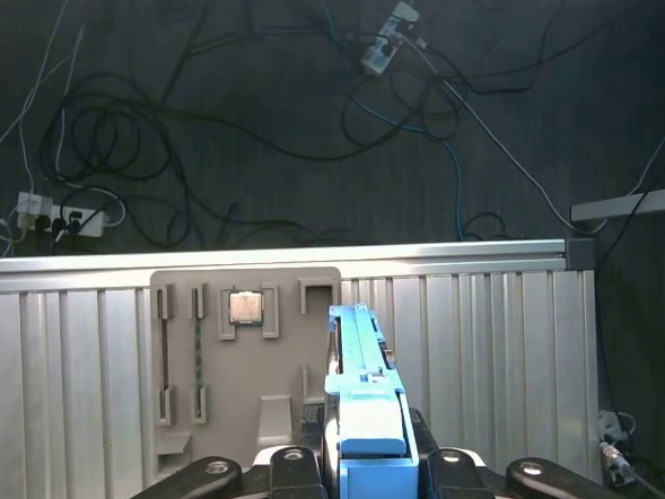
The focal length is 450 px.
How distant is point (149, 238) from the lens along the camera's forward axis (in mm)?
1285

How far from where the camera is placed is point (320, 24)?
1.344 metres

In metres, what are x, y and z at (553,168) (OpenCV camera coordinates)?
(0.706, -0.258, 1.415)

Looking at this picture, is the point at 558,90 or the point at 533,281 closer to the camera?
the point at 533,281

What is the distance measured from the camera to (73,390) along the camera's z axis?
0.476 meters

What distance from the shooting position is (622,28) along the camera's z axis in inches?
56.79

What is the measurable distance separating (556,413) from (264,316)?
369 mm

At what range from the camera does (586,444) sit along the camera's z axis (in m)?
0.533

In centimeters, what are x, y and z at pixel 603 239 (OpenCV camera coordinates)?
(86.9, -3.1, 141.4)

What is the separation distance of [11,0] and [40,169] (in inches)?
19.25

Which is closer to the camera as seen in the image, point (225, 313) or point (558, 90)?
point (225, 313)

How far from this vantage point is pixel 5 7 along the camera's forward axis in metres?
1.274

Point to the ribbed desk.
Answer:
(66, 365)

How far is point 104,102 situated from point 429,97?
3.153ft

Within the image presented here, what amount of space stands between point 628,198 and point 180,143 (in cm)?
126.0

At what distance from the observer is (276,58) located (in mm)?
1333

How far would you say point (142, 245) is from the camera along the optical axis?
128.2cm

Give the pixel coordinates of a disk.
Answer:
[357,351]
